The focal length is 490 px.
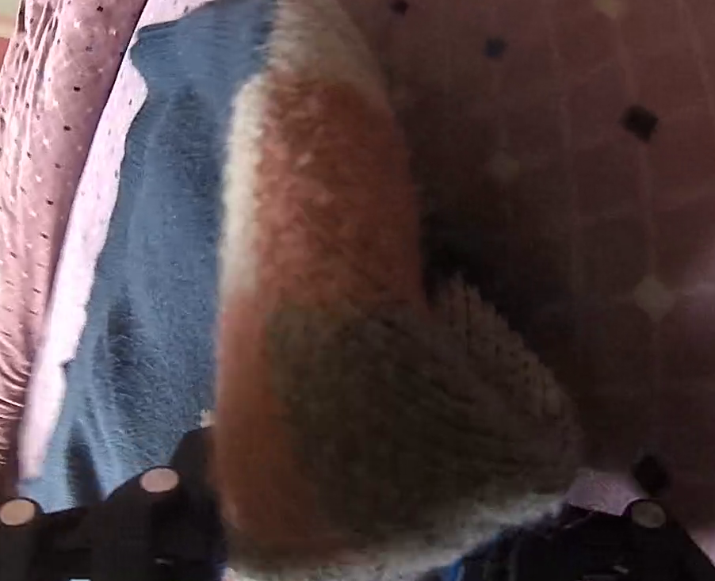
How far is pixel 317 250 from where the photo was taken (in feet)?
0.248

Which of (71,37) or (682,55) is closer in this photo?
(682,55)

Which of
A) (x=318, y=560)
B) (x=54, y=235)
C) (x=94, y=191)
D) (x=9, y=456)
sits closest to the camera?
(x=318, y=560)

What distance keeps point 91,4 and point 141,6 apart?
65 mm

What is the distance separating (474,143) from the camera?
0.108m

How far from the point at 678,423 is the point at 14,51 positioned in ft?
2.944

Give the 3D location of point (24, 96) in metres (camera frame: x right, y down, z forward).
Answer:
(-0.468, -0.269, 0.532)

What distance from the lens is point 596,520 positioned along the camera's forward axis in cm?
7.1

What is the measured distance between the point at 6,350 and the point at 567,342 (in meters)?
0.856

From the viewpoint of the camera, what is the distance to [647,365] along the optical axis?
72 mm

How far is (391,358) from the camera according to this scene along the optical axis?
0.071 m

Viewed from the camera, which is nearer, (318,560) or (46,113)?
(318,560)

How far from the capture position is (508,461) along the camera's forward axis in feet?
0.219

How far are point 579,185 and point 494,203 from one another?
2.0cm

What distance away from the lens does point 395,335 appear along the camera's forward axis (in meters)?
0.073

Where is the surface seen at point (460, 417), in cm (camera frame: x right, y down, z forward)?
(1.5, 1.9, 7.0)

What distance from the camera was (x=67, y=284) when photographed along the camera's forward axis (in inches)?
19.72

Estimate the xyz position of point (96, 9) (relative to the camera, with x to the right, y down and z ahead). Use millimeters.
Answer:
(-314, -338, 460)

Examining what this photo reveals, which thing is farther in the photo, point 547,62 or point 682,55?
point 547,62

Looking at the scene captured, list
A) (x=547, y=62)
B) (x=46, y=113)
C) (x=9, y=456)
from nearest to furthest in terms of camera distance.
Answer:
(x=547, y=62) → (x=46, y=113) → (x=9, y=456)

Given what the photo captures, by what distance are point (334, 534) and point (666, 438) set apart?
56 millimetres

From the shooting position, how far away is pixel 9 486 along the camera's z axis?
2.986 ft
